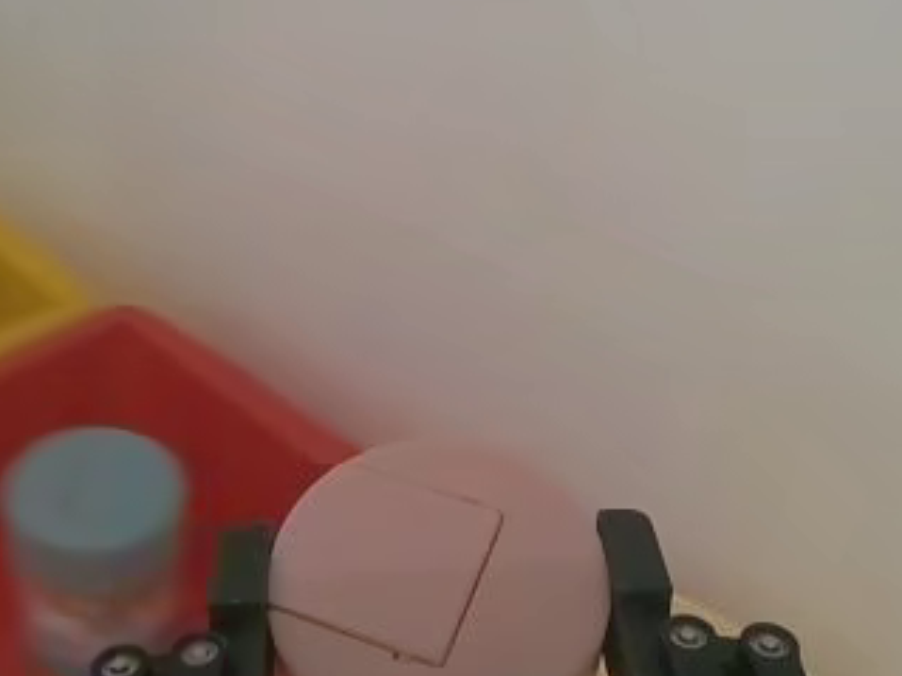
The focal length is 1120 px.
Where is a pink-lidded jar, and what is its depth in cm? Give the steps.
Position in the image: (431, 589)
Edges: (272, 615), (606, 615)
Span in the image = 606 - 272 = 334 px
Real span ≈ 4.8 cm
Distance = focal length · real span / span in the image = 1120 · 4.8 / 334 = 16.1 cm
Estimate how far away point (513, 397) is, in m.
0.35
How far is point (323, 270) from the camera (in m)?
0.39
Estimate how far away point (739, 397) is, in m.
0.30
